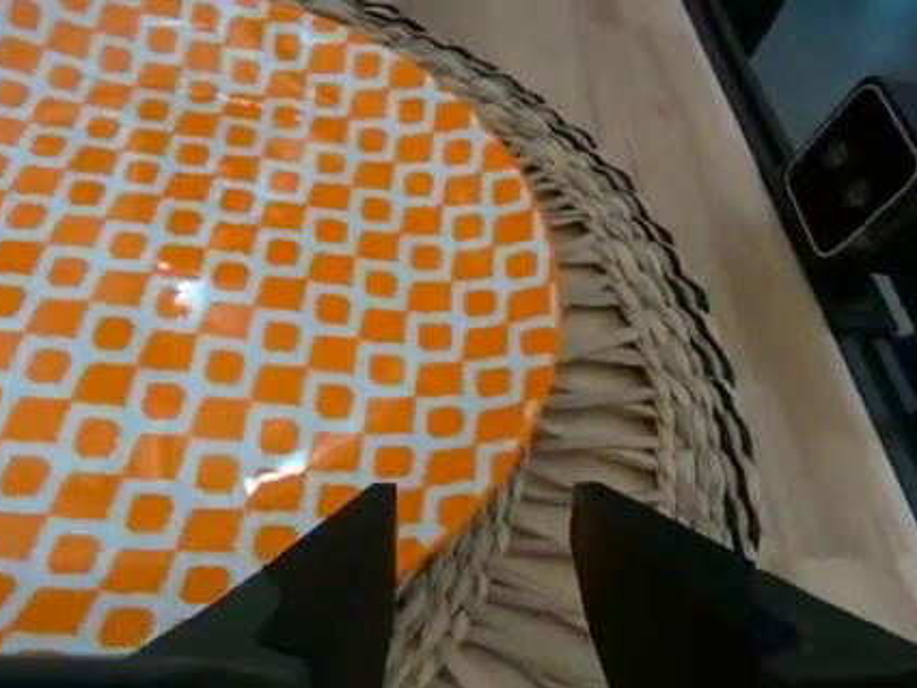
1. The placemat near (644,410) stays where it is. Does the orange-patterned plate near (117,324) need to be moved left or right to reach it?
right
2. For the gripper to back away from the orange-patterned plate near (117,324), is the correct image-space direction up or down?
down
